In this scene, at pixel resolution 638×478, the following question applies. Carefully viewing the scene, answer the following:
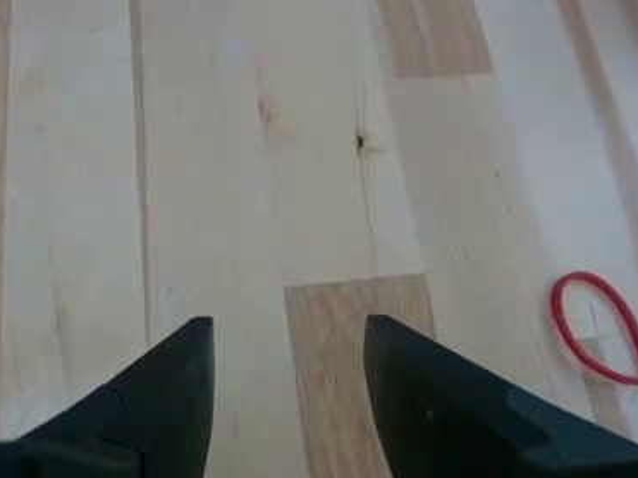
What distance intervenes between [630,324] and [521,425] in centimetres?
14.8

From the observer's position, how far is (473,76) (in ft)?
0.71

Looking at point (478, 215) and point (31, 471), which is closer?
point (31, 471)

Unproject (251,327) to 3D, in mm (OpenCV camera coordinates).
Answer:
(-21, 28, 172)

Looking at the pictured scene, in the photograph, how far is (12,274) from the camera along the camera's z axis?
6.42 inches

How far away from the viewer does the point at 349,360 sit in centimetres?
17.4

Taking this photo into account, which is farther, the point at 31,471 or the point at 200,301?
the point at 200,301

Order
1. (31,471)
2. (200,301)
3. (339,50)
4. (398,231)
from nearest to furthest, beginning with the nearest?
1. (31,471)
2. (200,301)
3. (398,231)
4. (339,50)

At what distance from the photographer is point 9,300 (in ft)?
0.53

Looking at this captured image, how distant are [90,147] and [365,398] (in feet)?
0.40

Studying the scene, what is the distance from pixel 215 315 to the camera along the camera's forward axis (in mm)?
171

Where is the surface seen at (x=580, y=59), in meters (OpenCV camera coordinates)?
(0.100, -0.069, 0.229)

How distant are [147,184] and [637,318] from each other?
167mm

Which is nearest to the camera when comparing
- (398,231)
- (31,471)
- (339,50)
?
(31,471)

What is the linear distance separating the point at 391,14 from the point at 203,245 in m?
0.12

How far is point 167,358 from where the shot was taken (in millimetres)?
82

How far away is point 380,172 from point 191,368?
0.13m

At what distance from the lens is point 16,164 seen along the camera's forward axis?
17.5 centimetres

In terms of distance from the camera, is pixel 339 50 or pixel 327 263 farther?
pixel 339 50

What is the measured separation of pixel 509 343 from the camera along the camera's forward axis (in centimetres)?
18.5

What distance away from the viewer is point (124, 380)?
74 millimetres

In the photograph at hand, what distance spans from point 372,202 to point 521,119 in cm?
6.8

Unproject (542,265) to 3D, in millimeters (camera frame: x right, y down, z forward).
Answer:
(73, 9, 196)
